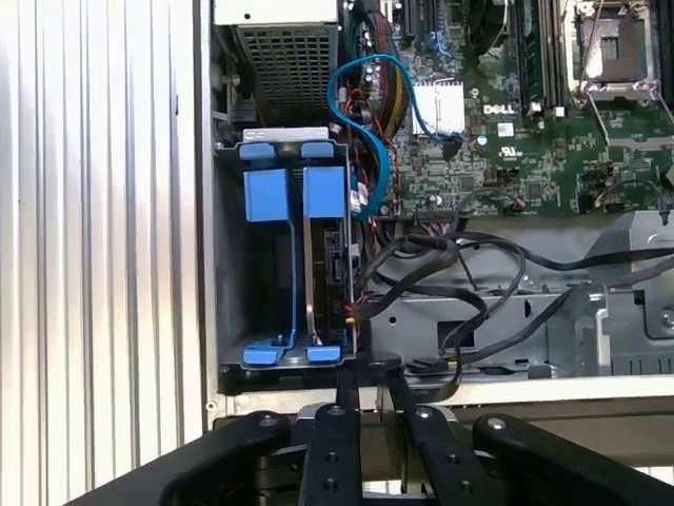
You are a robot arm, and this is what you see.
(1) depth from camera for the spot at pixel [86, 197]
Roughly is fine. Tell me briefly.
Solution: It's about 357 millimetres away.
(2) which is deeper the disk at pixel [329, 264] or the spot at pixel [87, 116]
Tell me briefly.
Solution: The spot at pixel [87, 116], I'd say.
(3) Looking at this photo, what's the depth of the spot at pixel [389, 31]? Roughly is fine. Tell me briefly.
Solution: It's about 287 millimetres away.
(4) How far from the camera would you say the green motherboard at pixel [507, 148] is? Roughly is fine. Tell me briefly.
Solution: Maybe 355 millimetres.
